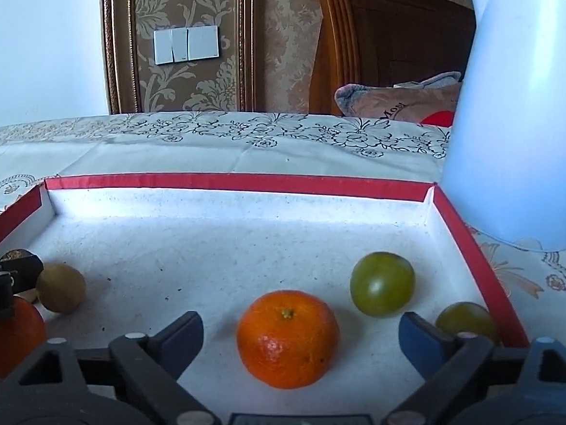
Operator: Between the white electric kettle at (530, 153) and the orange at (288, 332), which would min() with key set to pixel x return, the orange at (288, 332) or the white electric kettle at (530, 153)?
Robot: the orange
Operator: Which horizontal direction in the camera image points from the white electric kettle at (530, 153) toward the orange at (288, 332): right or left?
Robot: left
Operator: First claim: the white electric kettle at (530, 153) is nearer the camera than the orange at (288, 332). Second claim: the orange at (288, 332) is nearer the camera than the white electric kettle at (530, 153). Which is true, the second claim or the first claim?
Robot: the second claim
